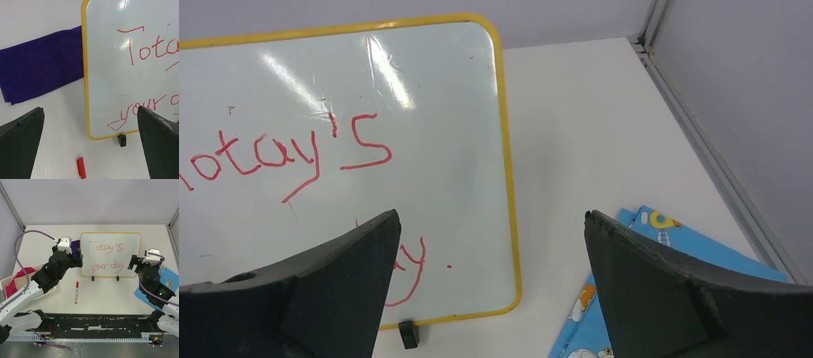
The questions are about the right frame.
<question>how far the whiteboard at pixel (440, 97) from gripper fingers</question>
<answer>It measures 139 millimetres.</answer>
